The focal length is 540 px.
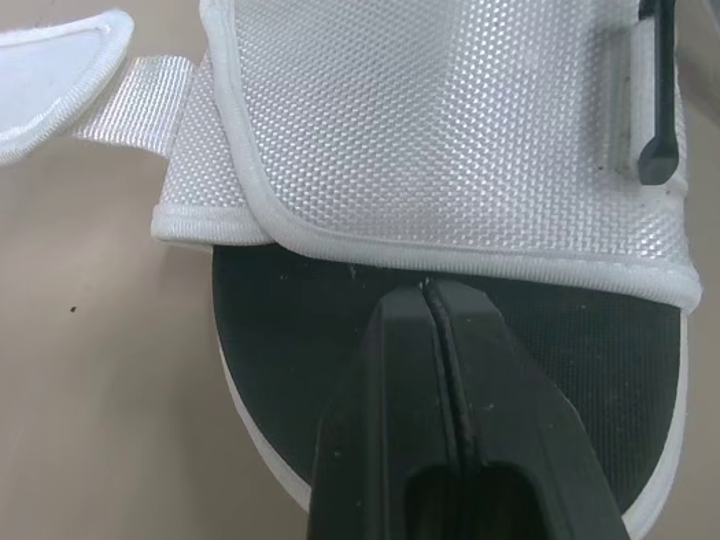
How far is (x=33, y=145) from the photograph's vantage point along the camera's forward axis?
0.120m

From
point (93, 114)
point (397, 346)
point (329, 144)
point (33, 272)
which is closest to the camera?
point (397, 346)

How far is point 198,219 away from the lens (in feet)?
0.342

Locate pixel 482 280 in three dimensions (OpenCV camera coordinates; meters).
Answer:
(0.021, 0.002, 0.091)

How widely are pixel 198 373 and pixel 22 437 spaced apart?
46mm

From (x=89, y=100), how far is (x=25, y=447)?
0.271 ft

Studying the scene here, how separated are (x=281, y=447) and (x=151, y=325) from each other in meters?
0.061

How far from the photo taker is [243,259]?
4.27 inches

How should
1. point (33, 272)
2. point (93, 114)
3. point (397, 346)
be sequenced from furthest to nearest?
point (33, 272)
point (93, 114)
point (397, 346)

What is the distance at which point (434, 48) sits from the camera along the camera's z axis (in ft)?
0.334

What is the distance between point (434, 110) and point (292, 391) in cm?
5.8

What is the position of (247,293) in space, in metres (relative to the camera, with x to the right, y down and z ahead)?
(-0.023, 0.005, 0.110)

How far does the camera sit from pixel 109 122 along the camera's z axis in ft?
0.404

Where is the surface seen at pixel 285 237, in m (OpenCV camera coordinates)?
(-0.013, -0.006, 0.098)

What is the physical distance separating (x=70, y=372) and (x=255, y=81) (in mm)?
87

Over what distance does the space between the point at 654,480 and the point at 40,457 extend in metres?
0.129

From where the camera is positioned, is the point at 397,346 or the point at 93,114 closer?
the point at 397,346

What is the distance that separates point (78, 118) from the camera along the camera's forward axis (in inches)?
4.85

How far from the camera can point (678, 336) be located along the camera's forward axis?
8.7 centimetres

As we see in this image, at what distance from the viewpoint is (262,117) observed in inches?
4.22

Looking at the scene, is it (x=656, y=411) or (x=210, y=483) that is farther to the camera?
(x=210, y=483)

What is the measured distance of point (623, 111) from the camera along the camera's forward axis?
9.1 centimetres
